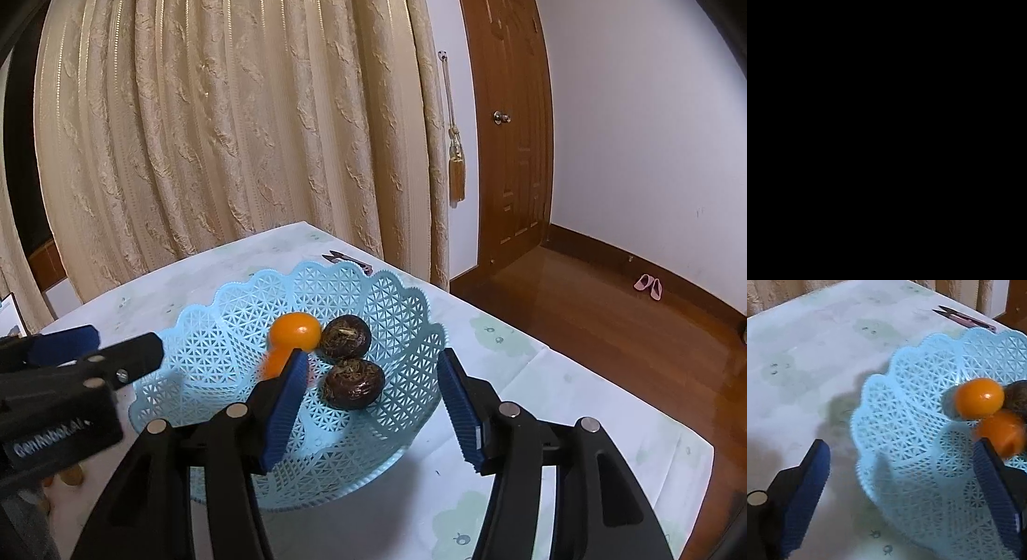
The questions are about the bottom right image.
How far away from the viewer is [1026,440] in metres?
0.203

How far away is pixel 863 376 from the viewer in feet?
0.975

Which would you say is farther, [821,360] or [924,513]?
[821,360]

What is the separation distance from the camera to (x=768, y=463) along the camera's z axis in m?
0.237

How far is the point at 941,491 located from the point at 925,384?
0.319 feet

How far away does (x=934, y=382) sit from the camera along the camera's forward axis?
0.250 metres

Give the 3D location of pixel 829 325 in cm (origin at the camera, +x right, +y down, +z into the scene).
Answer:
(-8.4, -13.1, 37.0)

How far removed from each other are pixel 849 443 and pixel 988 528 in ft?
0.444

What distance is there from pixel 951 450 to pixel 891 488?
2.87 inches

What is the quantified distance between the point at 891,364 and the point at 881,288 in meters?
0.273

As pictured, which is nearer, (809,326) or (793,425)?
(793,425)

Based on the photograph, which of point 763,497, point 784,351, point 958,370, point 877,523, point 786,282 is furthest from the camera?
point 786,282

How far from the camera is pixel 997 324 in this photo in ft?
1.134

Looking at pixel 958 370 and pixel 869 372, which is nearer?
pixel 958 370

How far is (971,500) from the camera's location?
197mm

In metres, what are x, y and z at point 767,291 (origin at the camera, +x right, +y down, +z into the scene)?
(-0.313, -0.315, 0.601)

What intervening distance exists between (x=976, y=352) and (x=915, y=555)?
18.9cm

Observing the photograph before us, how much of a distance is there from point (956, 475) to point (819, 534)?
115 millimetres

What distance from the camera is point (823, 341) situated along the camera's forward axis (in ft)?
1.142

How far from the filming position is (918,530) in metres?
0.151

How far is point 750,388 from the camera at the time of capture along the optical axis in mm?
302

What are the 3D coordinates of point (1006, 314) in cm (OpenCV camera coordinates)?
(71.5, -61.0, 144.7)

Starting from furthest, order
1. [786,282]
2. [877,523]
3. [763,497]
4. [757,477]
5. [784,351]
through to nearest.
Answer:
[786,282], [784,351], [757,477], [877,523], [763,497]
